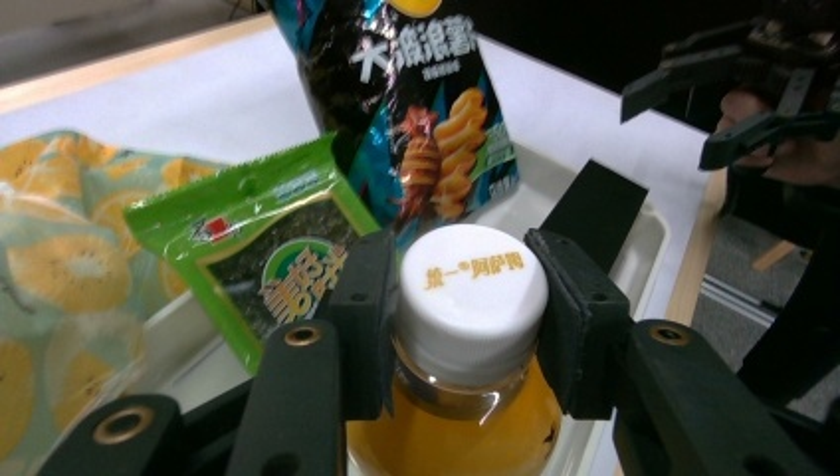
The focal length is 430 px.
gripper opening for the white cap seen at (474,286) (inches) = 1.1
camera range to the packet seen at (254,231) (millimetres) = 228
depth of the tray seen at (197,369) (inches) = 9.0
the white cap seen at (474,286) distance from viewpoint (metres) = 0.084
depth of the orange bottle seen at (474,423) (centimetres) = 8.7
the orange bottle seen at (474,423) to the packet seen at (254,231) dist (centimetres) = 17.7
